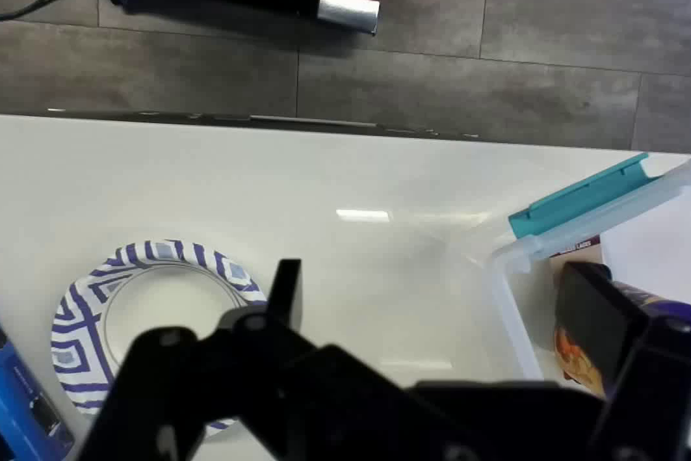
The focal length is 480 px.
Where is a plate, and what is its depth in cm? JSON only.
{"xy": [167, 283], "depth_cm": 35.8}
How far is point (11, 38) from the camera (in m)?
1.034
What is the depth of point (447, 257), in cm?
38.6
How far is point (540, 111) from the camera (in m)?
1.191
